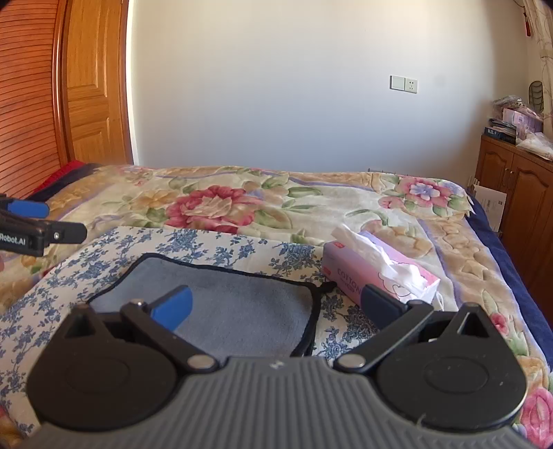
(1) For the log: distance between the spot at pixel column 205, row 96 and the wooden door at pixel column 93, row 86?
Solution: It comes to 2.7 feet.
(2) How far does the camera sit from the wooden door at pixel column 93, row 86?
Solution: Maybe 3.9 feet.
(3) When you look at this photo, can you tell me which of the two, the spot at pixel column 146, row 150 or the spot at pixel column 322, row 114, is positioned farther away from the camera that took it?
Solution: That's the spot at pixel column 146, row 150.
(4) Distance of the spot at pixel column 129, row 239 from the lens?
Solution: Close to 1.6 feet.
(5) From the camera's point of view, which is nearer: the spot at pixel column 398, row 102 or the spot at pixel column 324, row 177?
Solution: The closer one is the spot at pixel column 324, row 177.
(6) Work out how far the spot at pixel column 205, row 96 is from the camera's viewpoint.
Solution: Approximately 4.9 feet.
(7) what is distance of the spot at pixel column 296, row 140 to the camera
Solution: Close to 5.0 feet.
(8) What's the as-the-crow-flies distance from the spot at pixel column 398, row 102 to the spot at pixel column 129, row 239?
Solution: Around 4.9 feet, point to point.
